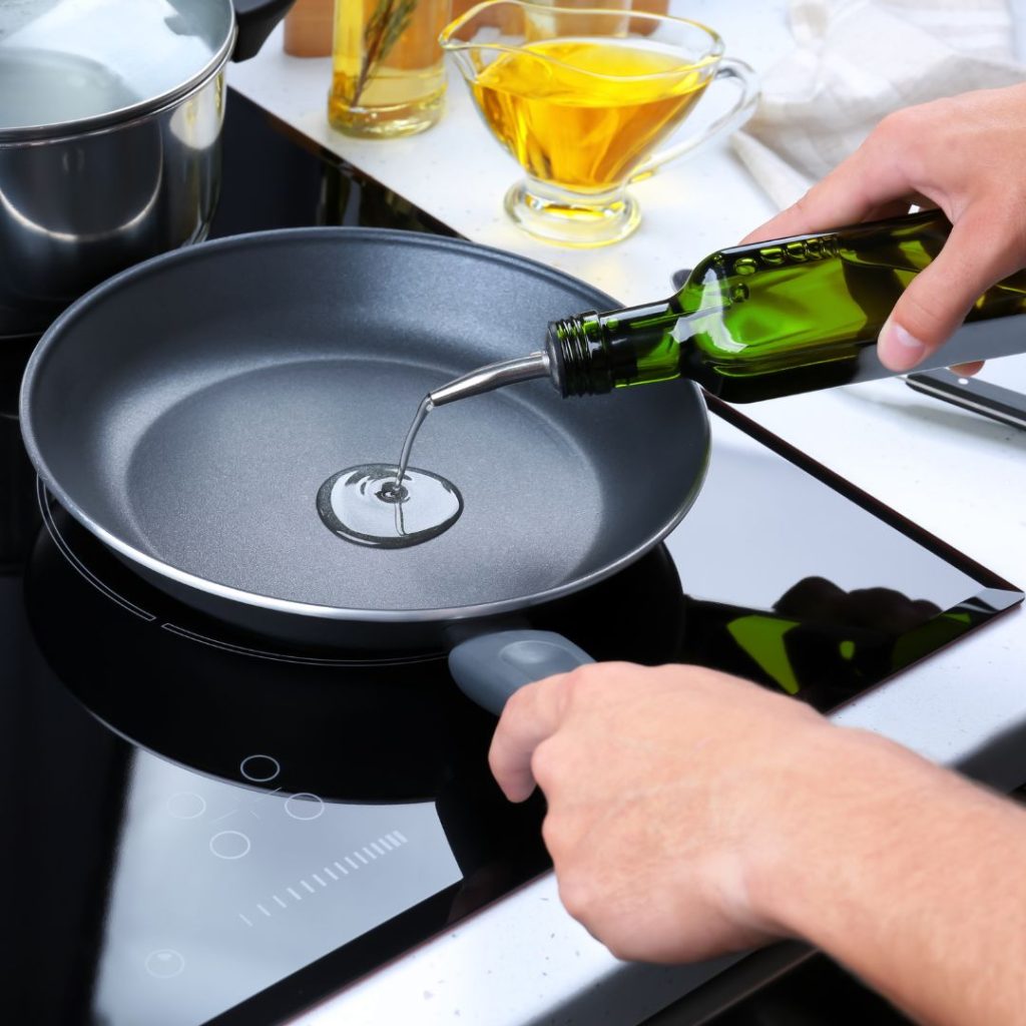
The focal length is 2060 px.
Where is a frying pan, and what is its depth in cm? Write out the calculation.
Pixel: (334, 392)
Edges: (26, 377), (687, 505)
Apparent size = √((687 - 26)² + (505 - 377)²) = 673 px
Actual size ≈ 29.1 cm
Distance = focal length × actual size / apparent size = 2060 × 29.1 / 673 = 89.1 cm
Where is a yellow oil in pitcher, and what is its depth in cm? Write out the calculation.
Pixel: (586, 105)
Edges: (483, 114), (700, 93)
Apparent size = √((700 - 483)² + (114 - 93)²) = 218 px
Actual size ≈ 10.8 cm
Distance = focal length × actual size / apparent size = 2060 × 10.8 / 218 = 102.1 cm
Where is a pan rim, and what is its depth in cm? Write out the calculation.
Pixel: (296, 605)
Edges: (24, 385), (695, 493)
Apparent size = √((695 - 24)² + (493 - 385)²) = 680 px
Actual size ≈ 25.0 cm
Distance = focal length × actual size / apparent size = 2060 × 25.0 / 680 = 75.7 cm
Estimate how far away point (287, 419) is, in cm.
90.6
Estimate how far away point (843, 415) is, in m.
0.965
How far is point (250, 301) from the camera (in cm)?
95.2
